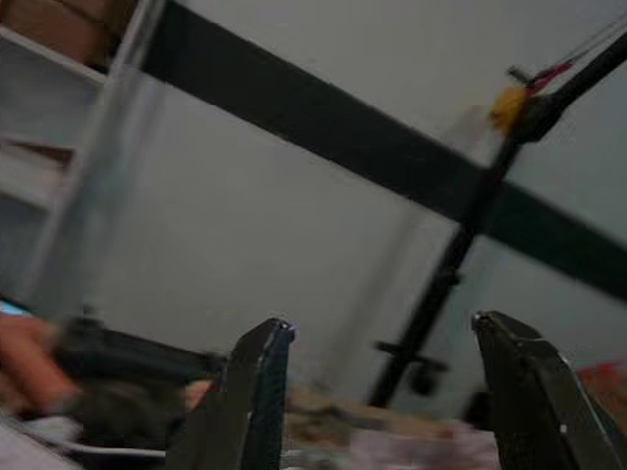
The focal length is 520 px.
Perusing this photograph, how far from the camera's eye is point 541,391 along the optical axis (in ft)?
0.244

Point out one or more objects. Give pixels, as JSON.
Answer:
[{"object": "black tripod stand", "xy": [458, 249]}]

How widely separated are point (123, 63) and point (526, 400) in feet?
4.144

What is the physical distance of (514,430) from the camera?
83 mm

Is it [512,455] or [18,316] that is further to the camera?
[18,316]

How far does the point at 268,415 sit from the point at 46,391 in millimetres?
317

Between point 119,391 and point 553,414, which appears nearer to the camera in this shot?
point 553,414

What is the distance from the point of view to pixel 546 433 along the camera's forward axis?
0.233 feet

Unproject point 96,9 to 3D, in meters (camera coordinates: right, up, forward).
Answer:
(-0.456, 0.475, 1.107)

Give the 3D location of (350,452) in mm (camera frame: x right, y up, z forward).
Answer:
(28, -160, 372)

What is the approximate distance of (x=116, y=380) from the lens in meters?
0.376

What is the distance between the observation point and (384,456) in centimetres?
35.7

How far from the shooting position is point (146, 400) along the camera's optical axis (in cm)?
35.9

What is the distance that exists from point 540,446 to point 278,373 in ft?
0.147

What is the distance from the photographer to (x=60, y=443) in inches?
11.35

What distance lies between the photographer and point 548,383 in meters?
0.075

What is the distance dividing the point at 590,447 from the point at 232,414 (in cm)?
4.9
